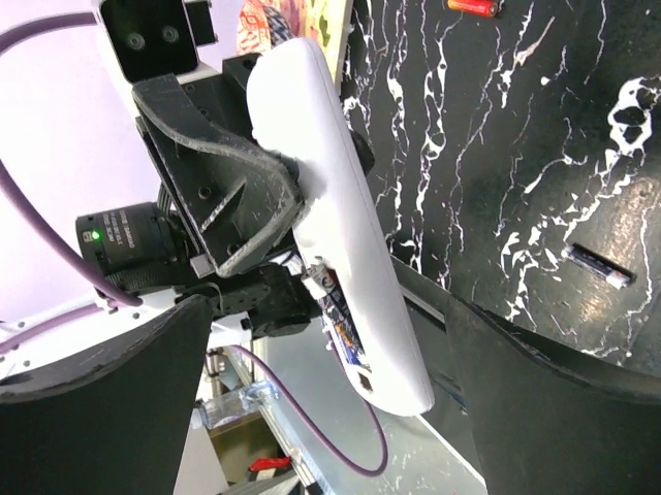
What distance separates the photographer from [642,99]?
23.4 centimetres

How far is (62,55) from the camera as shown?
52.4 centimetres

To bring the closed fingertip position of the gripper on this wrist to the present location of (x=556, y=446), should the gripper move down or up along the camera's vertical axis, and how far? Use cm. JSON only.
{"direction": "down", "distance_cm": 1.8}

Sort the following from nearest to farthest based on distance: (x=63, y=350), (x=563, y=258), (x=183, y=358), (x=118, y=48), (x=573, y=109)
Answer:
(x=183, y=358) < (x=118, y=48) < (x=573, y=109) < (x=563, y=258) < (x=63, y=350)

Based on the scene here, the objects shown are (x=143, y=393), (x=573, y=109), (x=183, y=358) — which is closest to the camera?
(x=143, y=393)

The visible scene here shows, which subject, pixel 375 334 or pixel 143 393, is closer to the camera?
pixel 143 393

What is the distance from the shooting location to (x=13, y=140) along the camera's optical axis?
535 mm

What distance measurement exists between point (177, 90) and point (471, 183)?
25.0 centimetres

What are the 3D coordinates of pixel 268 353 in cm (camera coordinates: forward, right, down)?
(88.9, -14.6, 22.3)

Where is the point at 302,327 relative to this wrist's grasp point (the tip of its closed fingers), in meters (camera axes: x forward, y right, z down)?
(0.354, -0.039, 0.075)

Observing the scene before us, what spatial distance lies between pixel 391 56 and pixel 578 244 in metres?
0.251

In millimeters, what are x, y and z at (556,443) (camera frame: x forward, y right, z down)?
(76, 42, 37)

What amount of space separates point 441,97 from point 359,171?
0.268m

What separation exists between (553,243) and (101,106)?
599 millimetres

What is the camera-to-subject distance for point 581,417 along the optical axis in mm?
68

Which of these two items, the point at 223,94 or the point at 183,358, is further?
the point at 223,94

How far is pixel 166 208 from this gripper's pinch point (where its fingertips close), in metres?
0.164

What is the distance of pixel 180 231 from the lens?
26.6 centimetres

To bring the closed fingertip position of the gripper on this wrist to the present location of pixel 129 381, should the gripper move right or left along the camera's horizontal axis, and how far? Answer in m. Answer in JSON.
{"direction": "left", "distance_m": 0.043}

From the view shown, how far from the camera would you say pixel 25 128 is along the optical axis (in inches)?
21.08

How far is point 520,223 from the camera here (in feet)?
1.037

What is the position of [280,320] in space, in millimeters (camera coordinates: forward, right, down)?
(465, -62, 78)

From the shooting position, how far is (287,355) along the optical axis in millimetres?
786

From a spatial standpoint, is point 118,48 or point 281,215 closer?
point 281,215

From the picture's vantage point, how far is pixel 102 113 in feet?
1.887

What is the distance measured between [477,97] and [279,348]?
630mm

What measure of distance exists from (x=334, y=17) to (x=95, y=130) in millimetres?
378
